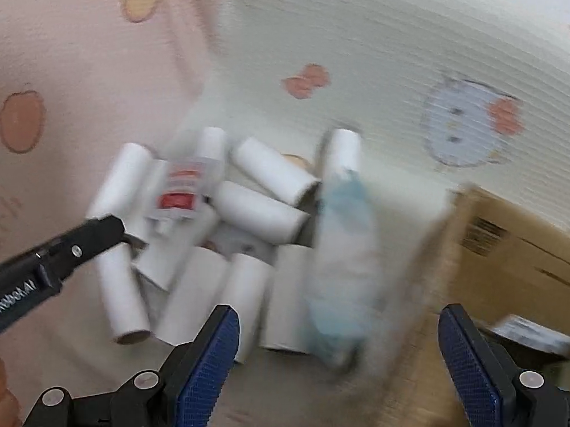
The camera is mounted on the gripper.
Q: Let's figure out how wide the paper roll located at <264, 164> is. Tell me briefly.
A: About 4.2 cm.
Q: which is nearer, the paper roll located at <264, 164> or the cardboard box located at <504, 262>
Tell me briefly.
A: Looks like the cardboard box.
